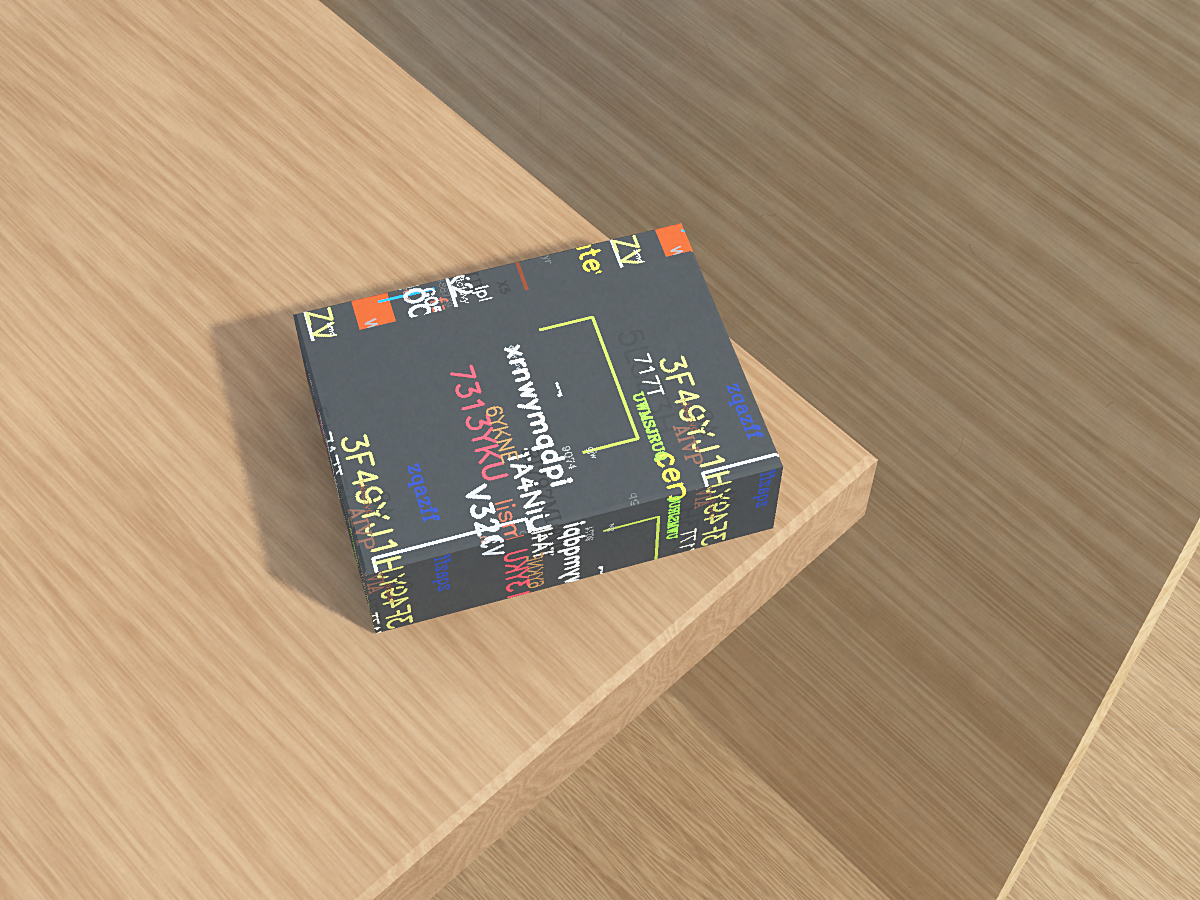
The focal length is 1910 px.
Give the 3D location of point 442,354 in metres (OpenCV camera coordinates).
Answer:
(-0.036, -0.022, 0.437)

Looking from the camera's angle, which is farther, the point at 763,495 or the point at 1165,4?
the point at 1165,4

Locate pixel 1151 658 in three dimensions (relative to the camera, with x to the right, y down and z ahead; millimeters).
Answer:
(422, 159, 1460)

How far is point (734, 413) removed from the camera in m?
0.428

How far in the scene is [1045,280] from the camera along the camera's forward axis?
2.604 feet

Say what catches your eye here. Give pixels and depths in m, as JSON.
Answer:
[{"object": "box", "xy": [536, 425], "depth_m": 0.426}]

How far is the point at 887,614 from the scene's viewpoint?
108.9 cm

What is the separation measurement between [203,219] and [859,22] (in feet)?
1.230

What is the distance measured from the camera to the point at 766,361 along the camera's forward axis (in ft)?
3.334

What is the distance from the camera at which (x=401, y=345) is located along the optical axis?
0.438 metres

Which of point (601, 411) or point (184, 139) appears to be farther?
point (184, 139)

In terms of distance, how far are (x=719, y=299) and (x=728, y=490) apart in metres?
0.598

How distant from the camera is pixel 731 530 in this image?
0.439 m

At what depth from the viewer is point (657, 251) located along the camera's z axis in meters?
0.453

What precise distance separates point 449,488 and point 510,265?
0.206ft

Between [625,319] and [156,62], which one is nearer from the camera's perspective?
[625,319]

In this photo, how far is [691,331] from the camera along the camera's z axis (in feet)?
1.445

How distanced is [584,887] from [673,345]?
0.982 meters
